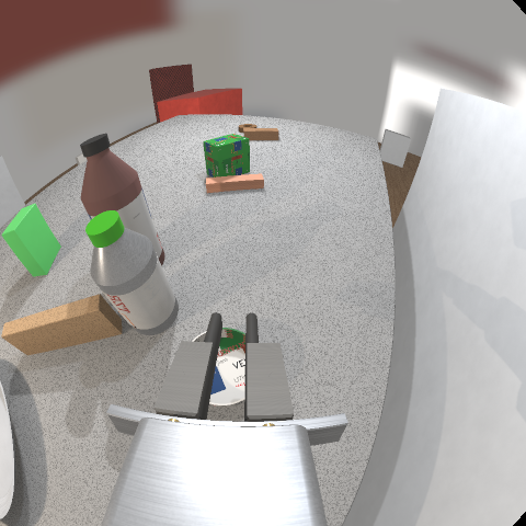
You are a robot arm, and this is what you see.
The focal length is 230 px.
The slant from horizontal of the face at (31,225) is 90°.
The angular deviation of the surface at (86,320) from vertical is 1°.
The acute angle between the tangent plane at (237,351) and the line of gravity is 90°.
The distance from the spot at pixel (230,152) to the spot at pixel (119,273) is 33.7 centimeters.
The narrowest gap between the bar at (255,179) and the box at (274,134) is 27.8 centimeters.
